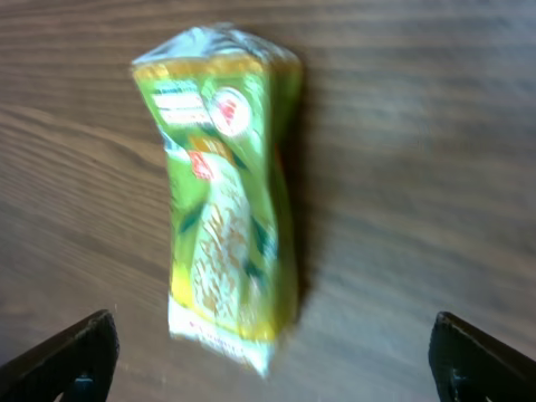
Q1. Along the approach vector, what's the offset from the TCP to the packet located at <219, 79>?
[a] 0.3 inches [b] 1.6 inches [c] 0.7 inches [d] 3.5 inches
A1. [b]

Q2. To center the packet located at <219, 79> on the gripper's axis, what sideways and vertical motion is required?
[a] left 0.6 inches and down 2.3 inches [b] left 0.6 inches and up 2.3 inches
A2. [b]

